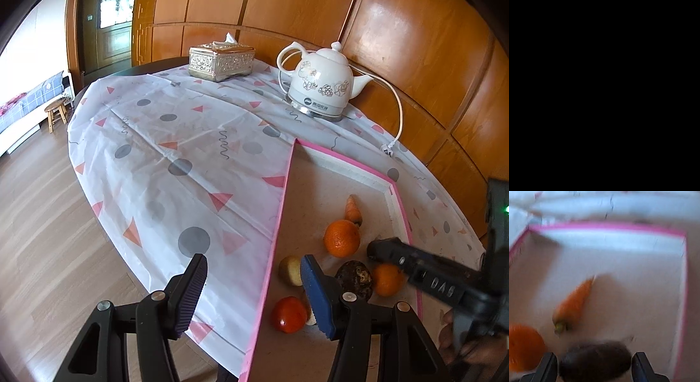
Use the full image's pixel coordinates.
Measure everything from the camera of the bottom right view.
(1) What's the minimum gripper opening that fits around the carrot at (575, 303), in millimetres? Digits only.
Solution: 20
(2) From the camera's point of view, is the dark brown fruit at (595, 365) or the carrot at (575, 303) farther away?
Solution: carrot
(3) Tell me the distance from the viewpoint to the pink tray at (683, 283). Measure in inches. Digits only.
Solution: 5.9
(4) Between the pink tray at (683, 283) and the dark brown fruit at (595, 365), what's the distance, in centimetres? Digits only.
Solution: 9.3
